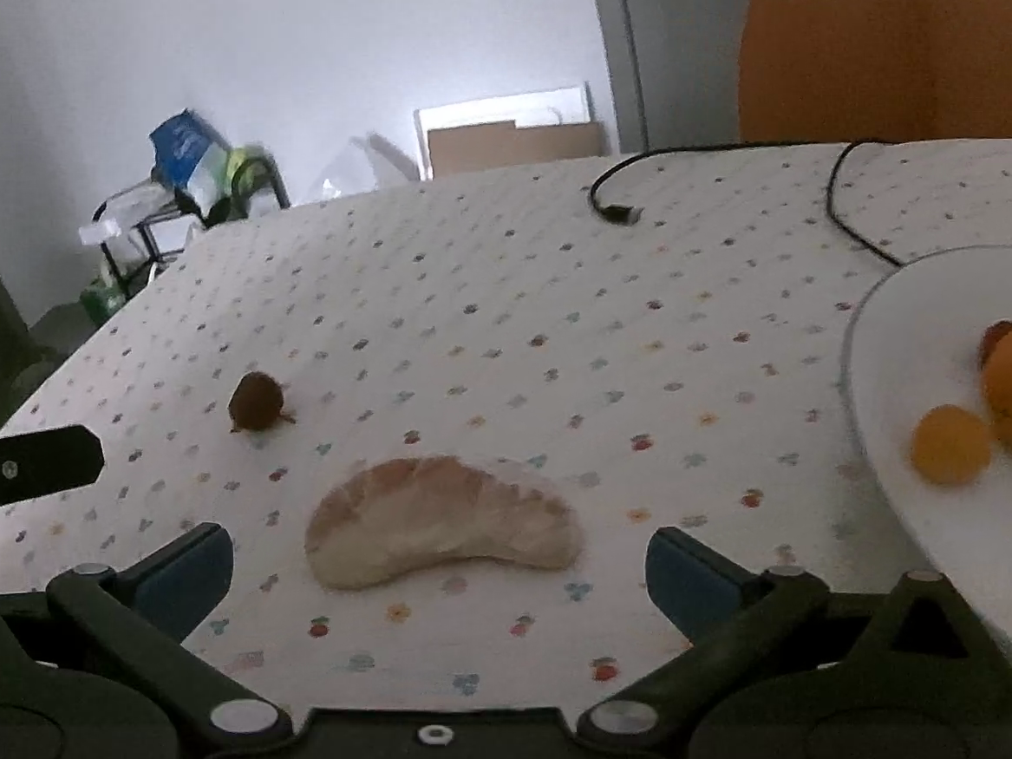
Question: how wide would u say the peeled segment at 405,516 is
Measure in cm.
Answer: 3.3

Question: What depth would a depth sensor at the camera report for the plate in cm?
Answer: 18.1

